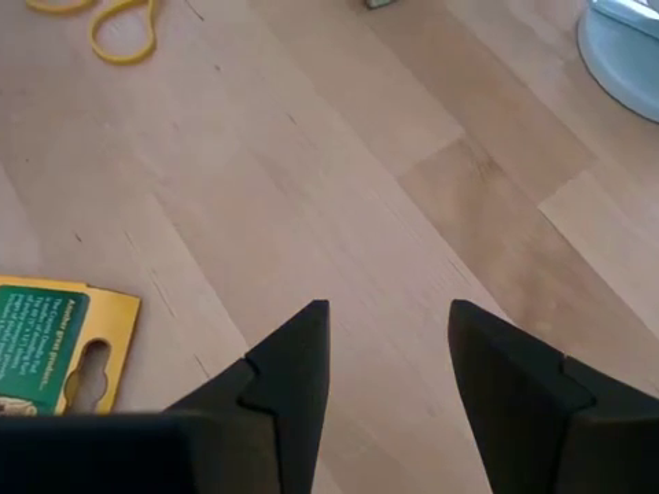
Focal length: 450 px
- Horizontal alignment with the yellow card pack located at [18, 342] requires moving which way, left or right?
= left
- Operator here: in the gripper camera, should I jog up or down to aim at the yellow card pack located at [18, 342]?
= down
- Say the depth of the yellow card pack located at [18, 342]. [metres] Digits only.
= 0.155
